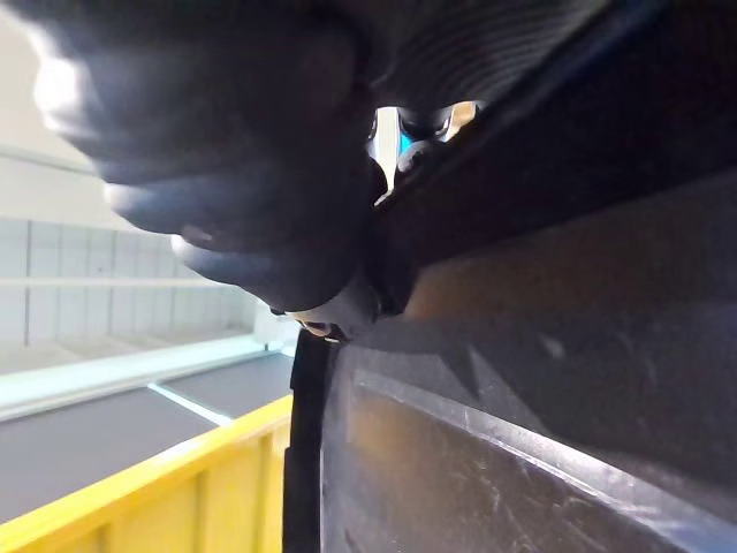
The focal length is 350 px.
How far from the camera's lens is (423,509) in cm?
10.3

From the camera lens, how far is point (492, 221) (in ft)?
0.242

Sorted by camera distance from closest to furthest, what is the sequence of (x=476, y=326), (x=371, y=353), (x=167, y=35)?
(x=167, y=35)
(x=476, y=326)
(x=371, y=353)

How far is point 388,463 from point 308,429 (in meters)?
0.057

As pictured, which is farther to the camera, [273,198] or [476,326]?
[476,326]

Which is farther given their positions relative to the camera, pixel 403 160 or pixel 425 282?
pixel 403 160

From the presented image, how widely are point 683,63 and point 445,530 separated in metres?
0.114

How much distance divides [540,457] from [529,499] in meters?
0.011

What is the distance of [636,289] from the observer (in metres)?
0.053

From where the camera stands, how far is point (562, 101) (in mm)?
58

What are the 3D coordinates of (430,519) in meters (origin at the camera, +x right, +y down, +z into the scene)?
(0.021, 0.068, 0.102)

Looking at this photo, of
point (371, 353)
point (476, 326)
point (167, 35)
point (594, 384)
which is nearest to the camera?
point (167, 35)

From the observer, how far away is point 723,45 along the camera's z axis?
0.141 feet

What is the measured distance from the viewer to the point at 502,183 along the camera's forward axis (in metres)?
0.070

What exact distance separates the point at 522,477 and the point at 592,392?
27 millimetres

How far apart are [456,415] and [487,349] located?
2.0 cm

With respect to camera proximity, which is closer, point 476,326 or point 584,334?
point 584,334

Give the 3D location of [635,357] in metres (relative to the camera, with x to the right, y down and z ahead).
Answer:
(0.043, 0.011, 0.054)

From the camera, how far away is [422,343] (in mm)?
101

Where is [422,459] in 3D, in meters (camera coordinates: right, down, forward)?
(0.018, 0.050, 0.102)

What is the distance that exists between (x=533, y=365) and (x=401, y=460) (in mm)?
61

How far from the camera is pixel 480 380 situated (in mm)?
83

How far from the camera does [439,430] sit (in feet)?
0.312
